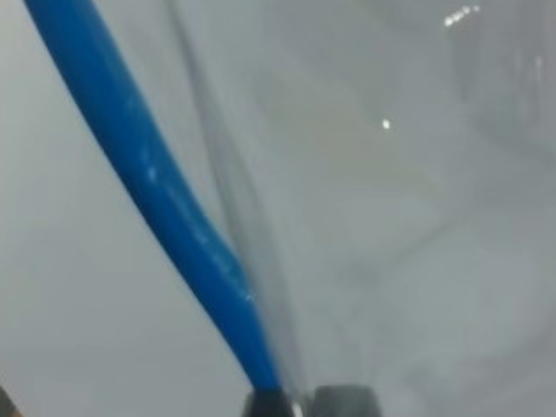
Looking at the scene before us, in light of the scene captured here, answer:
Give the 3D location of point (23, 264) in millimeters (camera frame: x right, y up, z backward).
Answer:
(-86, -19, -365)

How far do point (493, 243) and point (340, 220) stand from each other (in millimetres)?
43

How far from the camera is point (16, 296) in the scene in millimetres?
366

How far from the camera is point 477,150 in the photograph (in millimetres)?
251

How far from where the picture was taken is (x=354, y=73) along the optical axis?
276 mm

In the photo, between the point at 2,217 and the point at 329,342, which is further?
the point at 2,217

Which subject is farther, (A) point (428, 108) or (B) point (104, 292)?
(B) point (104, 292)

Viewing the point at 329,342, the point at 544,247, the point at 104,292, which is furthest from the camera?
the point at 104,292

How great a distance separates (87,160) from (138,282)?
46 mm

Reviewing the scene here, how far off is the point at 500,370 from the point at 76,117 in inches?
6.74

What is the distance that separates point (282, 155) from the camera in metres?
0.29

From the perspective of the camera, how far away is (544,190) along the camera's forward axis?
23.9 cm

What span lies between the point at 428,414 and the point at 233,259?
2.83 inches

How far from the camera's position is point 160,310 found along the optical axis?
0.32 meters

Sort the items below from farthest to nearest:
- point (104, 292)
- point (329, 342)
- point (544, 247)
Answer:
point (104, 292) → point (329, 342) → point (544, 247)

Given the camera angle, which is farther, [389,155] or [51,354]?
[51,354]

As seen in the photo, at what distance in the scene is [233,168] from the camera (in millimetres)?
295

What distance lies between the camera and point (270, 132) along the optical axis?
0.29 m

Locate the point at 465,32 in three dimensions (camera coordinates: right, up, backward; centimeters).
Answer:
(4.5, 4.2, -25.7)

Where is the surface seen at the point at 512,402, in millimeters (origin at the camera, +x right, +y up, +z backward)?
(52, -43, -241)

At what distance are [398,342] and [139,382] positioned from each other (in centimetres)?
9.9

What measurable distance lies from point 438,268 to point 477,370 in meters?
0.03

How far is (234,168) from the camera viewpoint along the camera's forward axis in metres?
0.29
